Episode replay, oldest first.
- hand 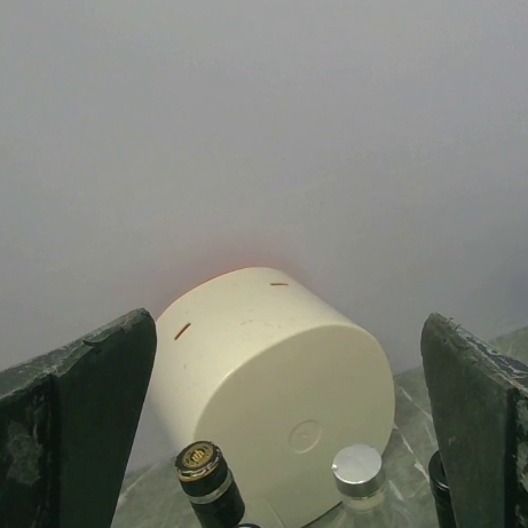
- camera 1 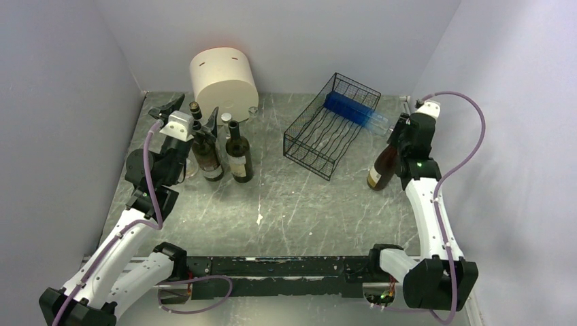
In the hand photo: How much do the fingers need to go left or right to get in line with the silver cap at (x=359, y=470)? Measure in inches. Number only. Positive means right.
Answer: +1.5
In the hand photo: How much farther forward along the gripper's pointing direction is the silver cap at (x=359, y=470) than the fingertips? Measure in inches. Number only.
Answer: 0.6
